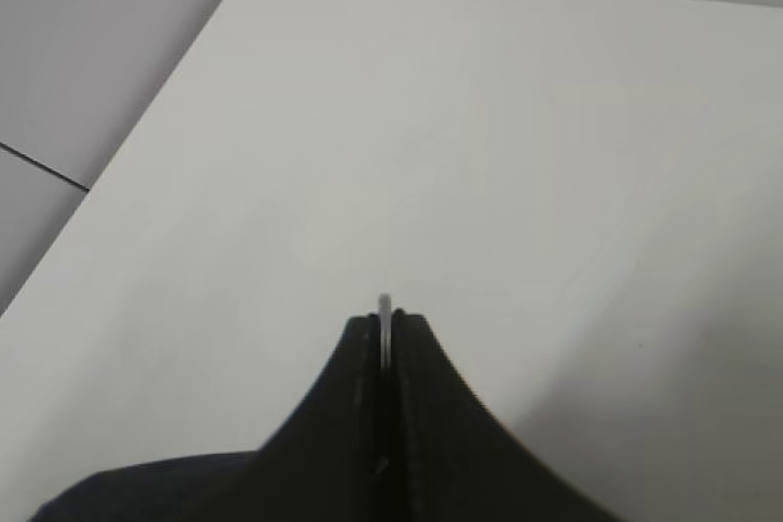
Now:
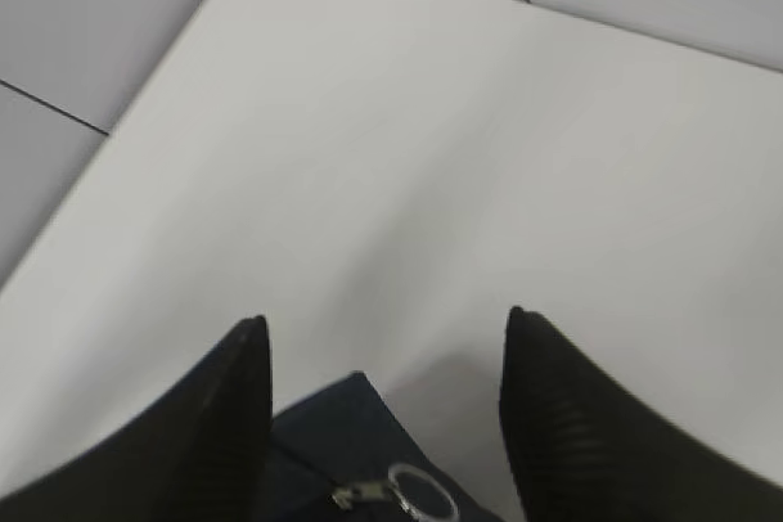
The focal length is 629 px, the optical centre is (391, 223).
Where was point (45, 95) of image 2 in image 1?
[19, 146]
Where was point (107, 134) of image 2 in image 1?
[87, 190]
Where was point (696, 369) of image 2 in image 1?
out of view
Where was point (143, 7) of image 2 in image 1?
[134, 49]
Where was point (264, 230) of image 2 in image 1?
[264, 288]
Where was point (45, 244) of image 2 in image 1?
[12, 319]
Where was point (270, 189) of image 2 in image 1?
[273, 239]
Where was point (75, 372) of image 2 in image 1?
[29, 473]
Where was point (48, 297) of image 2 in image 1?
[8, 381]
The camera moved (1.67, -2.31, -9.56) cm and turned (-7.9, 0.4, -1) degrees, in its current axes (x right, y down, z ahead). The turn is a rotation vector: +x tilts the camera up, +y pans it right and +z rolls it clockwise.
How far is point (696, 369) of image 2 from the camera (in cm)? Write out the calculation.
Match in image 1: out of view, so can't triangulate
Depth ≈ 30.5 cm
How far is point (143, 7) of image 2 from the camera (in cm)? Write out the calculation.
Match in image 1: (134, 49)
Lens distortion: small
Without the rotation = (134, 49) rotated by (7.9, -0.4, 1) degrees = (120, -54)
Disparity in y = -54 - 7 = -61 px
Pixels from centre = -54 - 223 = -277 px
Depth = (focal length * move down - pixels from centre * move ahead) / disparity = (629 * (-2.31) - (-277) * (-9.56)) / (-61) = (-1452.99 - 2648.12) / (-61) = -4101.11 / (-61) = 67.2 cm
